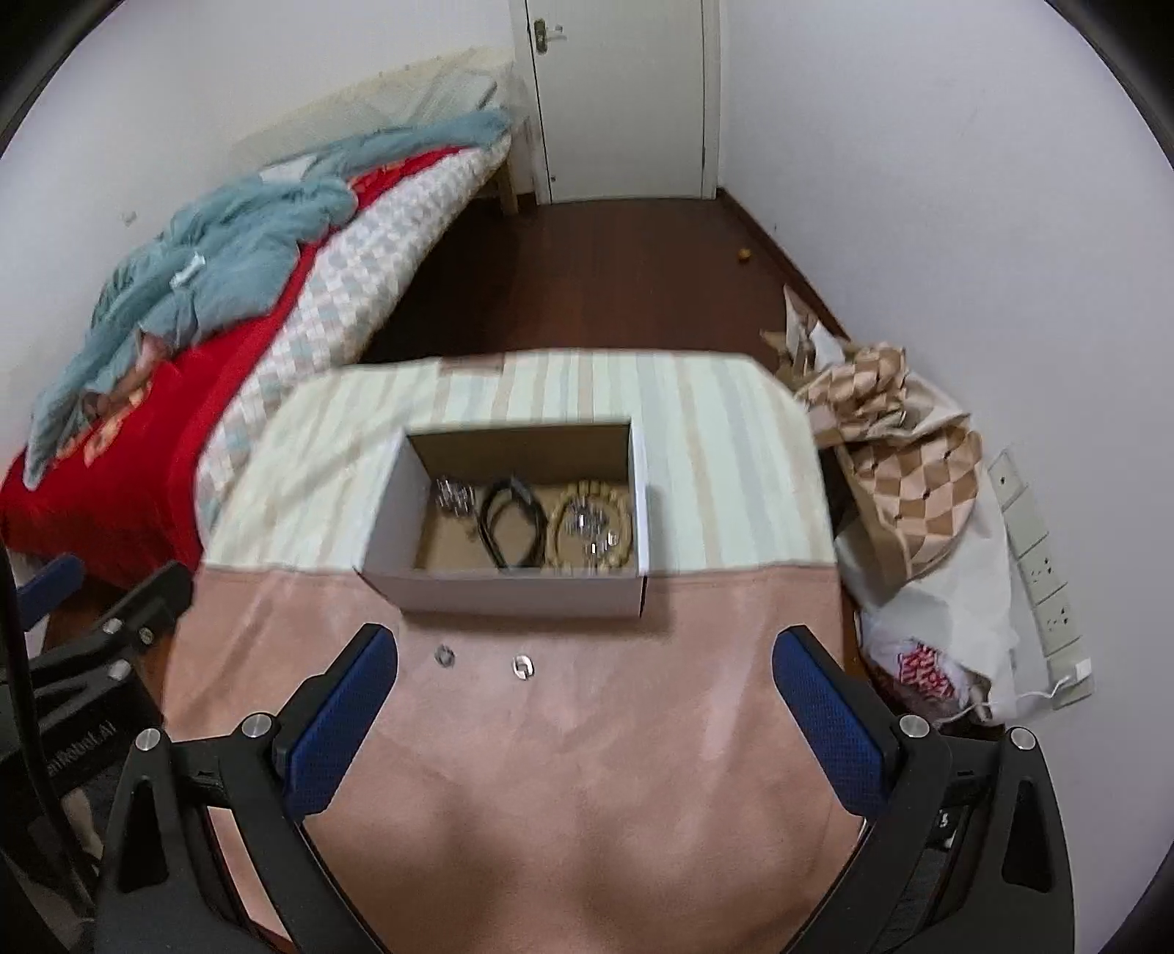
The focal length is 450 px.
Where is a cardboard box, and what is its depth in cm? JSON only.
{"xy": [425, 558], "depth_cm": 34.1}
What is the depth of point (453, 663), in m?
0.29
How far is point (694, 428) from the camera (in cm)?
39.8
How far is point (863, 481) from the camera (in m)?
0.65
